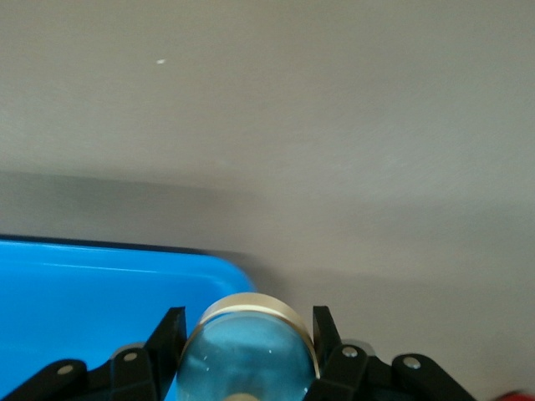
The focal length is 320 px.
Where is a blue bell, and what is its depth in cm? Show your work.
Location: (247, 358)
Endpoints: (185, 346), (313, 346)
Size in pixels = 313 - 185 = 128 px
Actual size ≈ 5.2 cm
Depth = focal length · actual size / size in pixels = 320 · 5.2 / 128 = 13.0 cm
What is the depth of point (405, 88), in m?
0.231
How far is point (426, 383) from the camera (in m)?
0.094
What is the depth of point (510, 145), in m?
0.238
